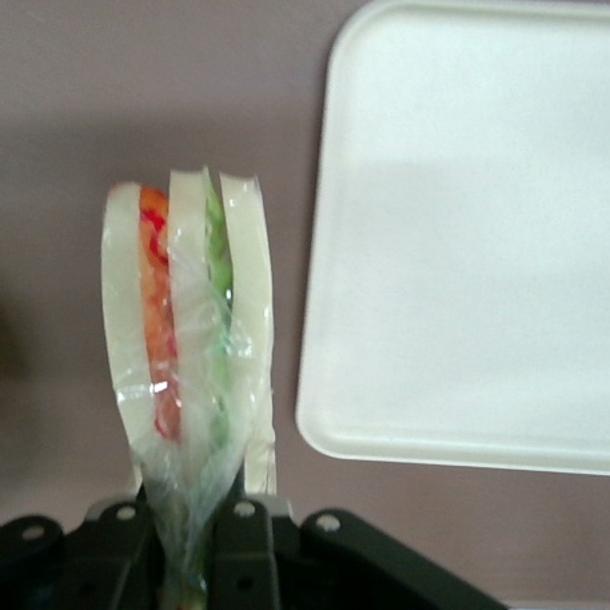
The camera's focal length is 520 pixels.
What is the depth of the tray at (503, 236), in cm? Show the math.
Real size: about 28.1 cm
Edges: (491, 466), (517, 1)
Apparent size = sqrt((517 - 491)^2 + (466 - 1)^2) = 466 px
Distance from the camera = focal length * real size / apparent size = 520 * 28.1 / 466 = 31.4 cm
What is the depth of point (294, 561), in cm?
10.3
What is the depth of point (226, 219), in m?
0.165
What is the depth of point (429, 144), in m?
0.277
